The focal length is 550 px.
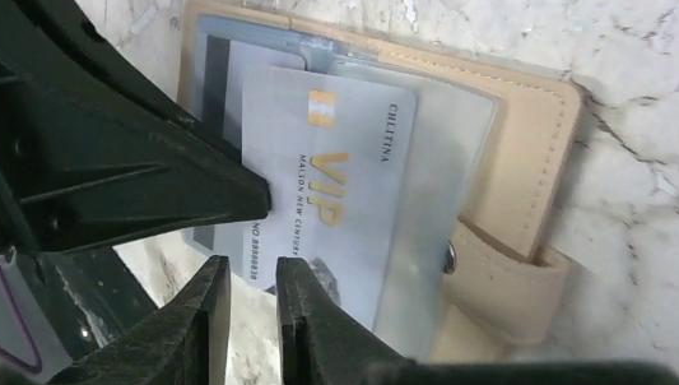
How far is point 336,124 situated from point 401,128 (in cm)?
2.0

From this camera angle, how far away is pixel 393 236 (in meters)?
0.17

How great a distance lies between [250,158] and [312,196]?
0.03 meters

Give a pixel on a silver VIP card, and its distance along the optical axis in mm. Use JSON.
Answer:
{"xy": [335, 170], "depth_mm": 176}

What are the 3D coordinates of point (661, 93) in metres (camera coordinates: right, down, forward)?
(0.069, -0.021, 0.127)

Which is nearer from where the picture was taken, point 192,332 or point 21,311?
point 192,332

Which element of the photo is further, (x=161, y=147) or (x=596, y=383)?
(x=161, y=147)

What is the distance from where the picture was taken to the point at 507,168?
0.494 ft

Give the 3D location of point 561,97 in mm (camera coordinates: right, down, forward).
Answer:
(53, -23, 139)

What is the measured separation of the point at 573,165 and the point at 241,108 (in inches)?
3.95

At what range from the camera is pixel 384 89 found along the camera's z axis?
16.1 centimetres

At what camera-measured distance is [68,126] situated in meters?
0.16

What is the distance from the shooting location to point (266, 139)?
0.594ft

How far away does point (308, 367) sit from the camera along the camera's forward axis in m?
0.08

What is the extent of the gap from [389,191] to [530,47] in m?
0.06

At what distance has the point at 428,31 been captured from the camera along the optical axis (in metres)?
0.16

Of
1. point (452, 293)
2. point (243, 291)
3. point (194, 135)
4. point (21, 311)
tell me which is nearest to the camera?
point (452, 293)

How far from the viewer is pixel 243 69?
0.19 meters
